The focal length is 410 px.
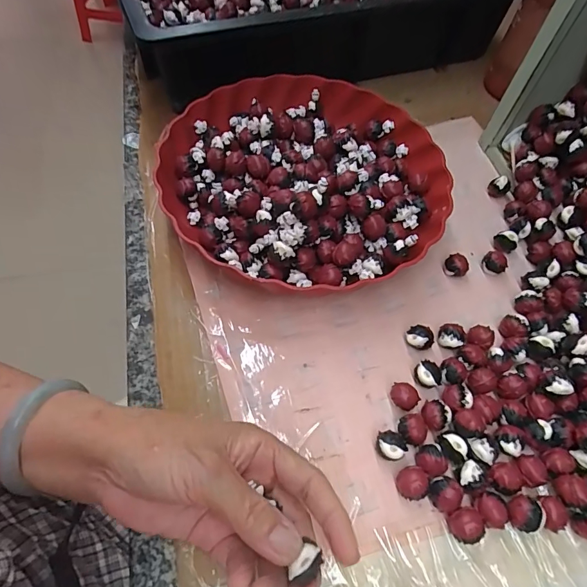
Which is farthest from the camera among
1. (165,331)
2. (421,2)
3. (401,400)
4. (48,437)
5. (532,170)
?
(421,2)

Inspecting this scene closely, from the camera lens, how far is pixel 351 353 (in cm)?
31.3

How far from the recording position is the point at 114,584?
0.30m

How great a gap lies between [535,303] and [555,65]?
222 millimetres

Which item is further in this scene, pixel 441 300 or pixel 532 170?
pixel 532 170

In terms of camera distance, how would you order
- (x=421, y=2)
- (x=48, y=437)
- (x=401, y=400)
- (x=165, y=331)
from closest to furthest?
(x=48, y=437) → (x=401, y=400) → (x=165, y=331) → (x=421, y=2)

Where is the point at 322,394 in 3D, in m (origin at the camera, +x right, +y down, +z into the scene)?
(0.021, 0.073, 0.295)

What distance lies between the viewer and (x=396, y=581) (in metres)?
0.24

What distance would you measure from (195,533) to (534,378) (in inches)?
9.88

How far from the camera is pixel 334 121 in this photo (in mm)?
428

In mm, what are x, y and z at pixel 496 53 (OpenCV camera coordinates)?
(249, -295, 501)

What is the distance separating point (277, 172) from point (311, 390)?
177 mm

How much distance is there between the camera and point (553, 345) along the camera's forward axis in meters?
0.31

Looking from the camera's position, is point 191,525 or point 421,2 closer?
point 191,525

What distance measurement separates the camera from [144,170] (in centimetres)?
38.9

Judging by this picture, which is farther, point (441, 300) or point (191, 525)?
point (441, 300)

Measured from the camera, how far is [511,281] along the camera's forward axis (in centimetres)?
36.0

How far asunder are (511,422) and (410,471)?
0.08m

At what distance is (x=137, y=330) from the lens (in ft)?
1.05

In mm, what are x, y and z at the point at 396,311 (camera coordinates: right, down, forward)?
(85, 15, 335)

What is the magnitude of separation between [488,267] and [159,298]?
28.1 centimetres

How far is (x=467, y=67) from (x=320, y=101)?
0.837 ft

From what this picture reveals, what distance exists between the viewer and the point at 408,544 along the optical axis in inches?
9.82
